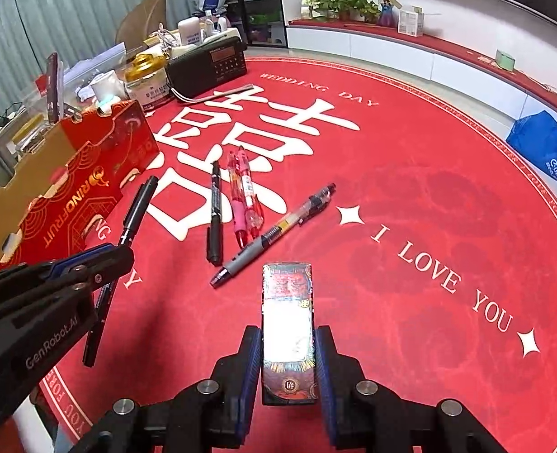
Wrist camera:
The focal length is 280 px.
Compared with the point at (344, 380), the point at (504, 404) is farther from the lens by 4 cm.
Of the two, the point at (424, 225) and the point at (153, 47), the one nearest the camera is the point at (424, 225).
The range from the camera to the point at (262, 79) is 48 cm.
